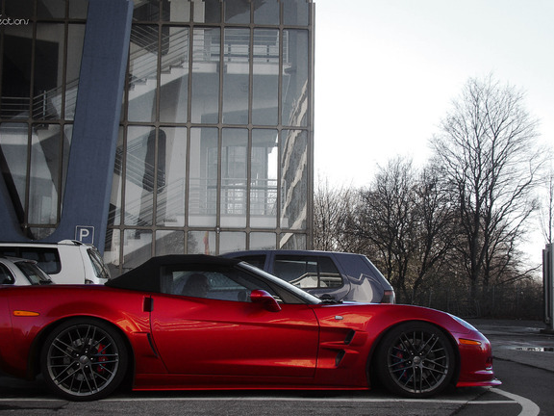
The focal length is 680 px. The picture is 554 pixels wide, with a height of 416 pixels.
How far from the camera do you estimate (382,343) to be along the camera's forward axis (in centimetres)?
564

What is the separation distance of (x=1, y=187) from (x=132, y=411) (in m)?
15.9

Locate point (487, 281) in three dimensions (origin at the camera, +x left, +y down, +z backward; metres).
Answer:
(-12.44, 4.36, -40.48)

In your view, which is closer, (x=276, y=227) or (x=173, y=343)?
(x=173, y=343)

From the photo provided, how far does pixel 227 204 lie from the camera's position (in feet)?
67.4

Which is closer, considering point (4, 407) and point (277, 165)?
point (4, 407)

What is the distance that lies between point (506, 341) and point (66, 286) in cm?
1027

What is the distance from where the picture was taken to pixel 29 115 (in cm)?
2034

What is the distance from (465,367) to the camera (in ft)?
18.8

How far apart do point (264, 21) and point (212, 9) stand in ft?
5.49

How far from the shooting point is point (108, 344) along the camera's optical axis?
5483 millimetres

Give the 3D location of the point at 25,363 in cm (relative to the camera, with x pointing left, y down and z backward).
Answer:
(206, 127, -553)

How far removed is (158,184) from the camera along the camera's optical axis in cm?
2051

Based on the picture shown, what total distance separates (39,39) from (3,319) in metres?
17.0

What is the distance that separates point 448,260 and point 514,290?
10905mm

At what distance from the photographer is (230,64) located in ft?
69.2

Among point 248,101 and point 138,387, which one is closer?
point 138,387

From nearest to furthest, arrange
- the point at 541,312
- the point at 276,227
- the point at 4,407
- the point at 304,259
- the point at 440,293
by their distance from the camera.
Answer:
the point at 4,407
the point at 304,259
the point at 276,227
the point at 541,312
the point at 440,293

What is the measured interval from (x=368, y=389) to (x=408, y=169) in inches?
1648

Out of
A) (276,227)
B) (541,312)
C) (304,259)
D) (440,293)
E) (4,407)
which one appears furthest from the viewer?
(440,293)

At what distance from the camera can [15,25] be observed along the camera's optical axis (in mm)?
20628

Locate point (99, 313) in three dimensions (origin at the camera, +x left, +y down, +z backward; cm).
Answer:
(144, 85, -550)

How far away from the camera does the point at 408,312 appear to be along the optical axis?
5780 mm
